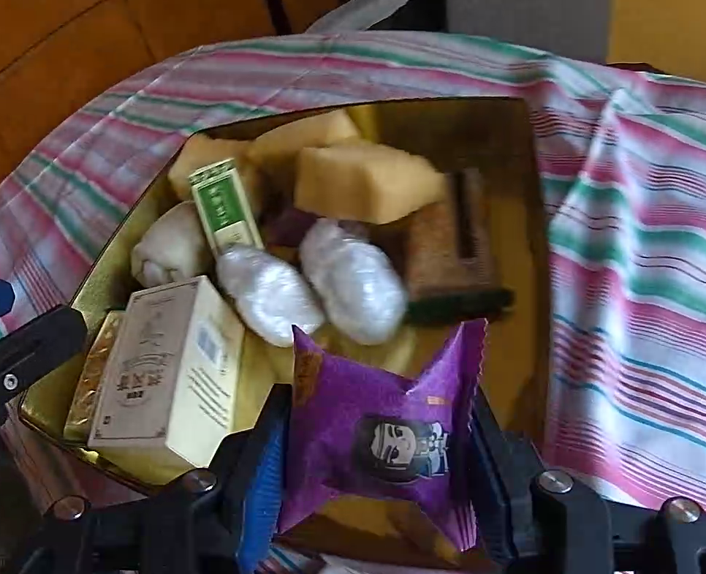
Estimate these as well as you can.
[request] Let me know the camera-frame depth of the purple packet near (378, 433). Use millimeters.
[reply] Somewhere near 95 millimeters.
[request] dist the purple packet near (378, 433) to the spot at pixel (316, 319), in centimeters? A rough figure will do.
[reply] That's roughly 15 centimeters.
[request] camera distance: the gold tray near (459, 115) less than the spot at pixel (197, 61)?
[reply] Yes.
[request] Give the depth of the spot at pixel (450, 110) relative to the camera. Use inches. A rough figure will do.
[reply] Somewhere near 11 inches.
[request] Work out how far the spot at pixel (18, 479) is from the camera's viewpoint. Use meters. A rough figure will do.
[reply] The depth is 0.24 meters.
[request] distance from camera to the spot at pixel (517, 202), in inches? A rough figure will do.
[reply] Its depth is about 11 inches.
